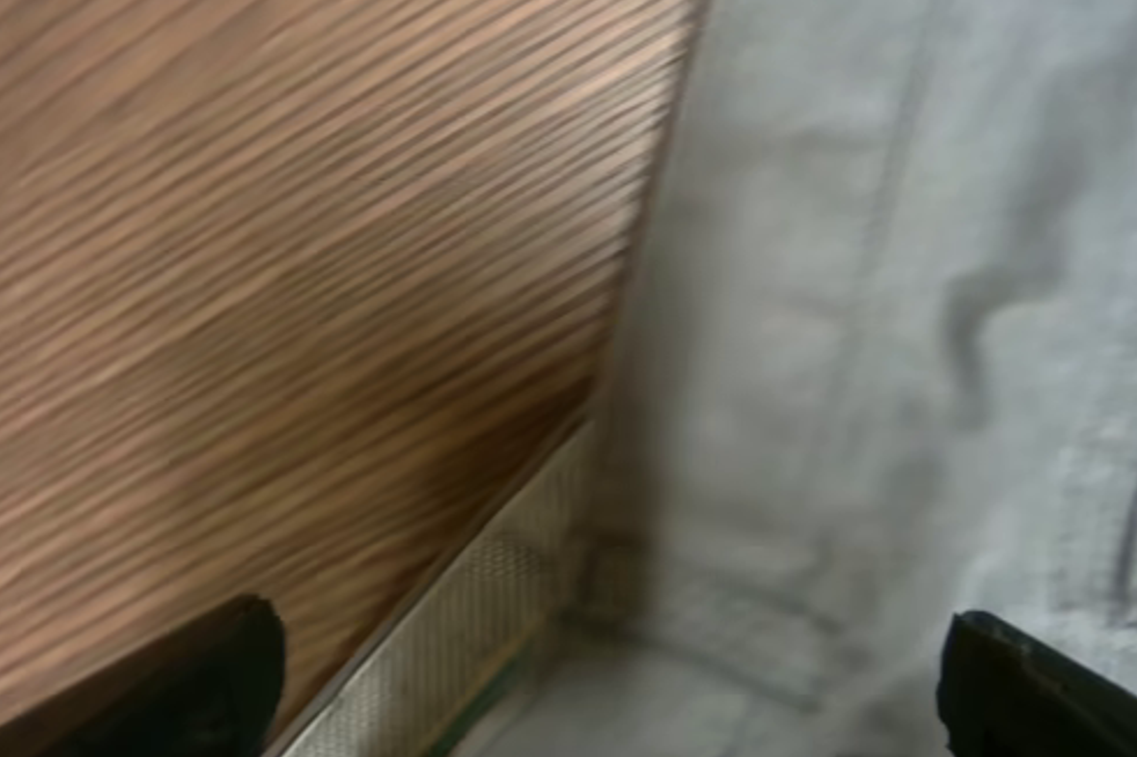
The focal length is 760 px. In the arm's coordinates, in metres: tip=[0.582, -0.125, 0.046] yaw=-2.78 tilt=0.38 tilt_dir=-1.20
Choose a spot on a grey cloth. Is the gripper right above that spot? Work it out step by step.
Grey cloth: at (980, 397)
Spot straight below the gripper: (612, 529)
Error right in the image: about 0.069 m
Error up in the image: about 0.026 m
Image right, in the arm's axes = (cos(yaw), sin(yaw)) = (cos(-2.78), sin(-2.78)) = (-0.935, -0.354)
Image up, in the arm's axes = (-sin(yaw), cos(yaw)) = (0.354, -0.935)
Move = error right * image right + error up * image up = 0.069 * (-0.935, -0.354) + 0.026 * (0.354, -0.935) = (-0.055, -0.049) m
New position = tip + move = (0.582, -0.125) + (-0.055, -0.049) = (0.527, -0.174) m
Length of the move = sqrt((-0.055)^2 + (-0.049)^2) = 0.074 m
Lined up (within 0.02 m)? 0.074 >= 0.02, so no
